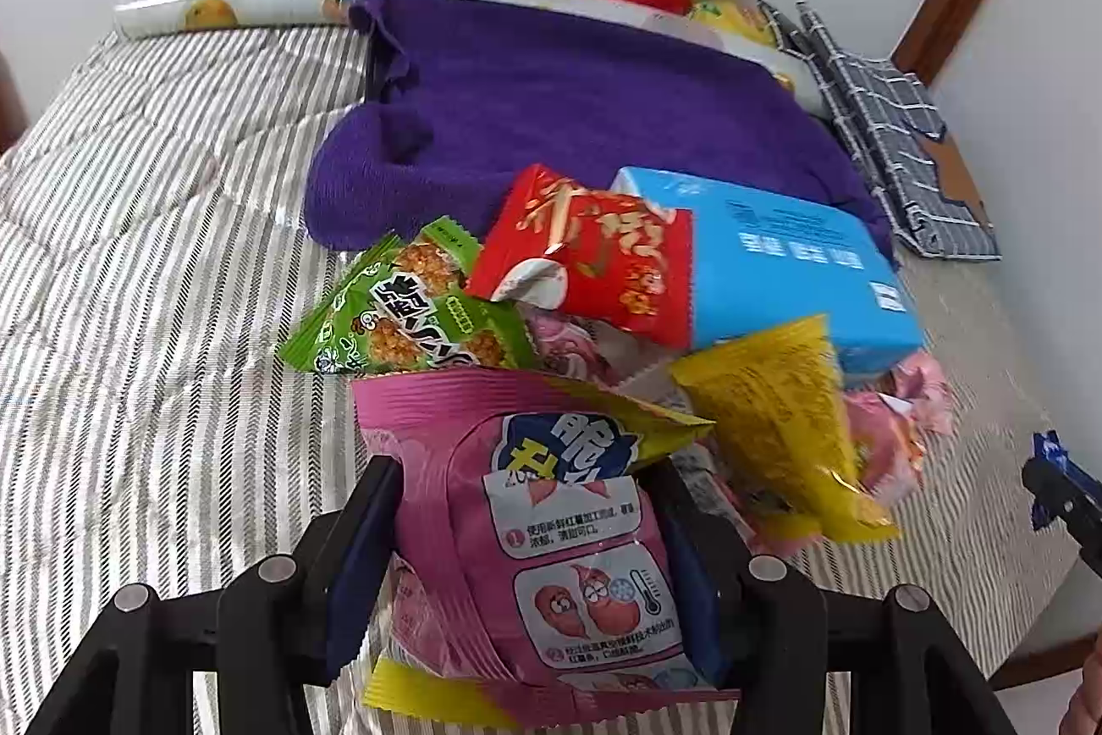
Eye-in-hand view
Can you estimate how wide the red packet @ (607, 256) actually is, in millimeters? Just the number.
40
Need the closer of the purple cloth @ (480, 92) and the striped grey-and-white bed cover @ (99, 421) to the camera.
striped grey-and-white bed cover
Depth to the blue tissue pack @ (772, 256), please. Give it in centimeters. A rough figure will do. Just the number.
19
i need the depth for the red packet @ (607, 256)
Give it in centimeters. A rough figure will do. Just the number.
15
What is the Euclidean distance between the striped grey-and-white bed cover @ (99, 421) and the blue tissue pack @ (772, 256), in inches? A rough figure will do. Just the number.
11
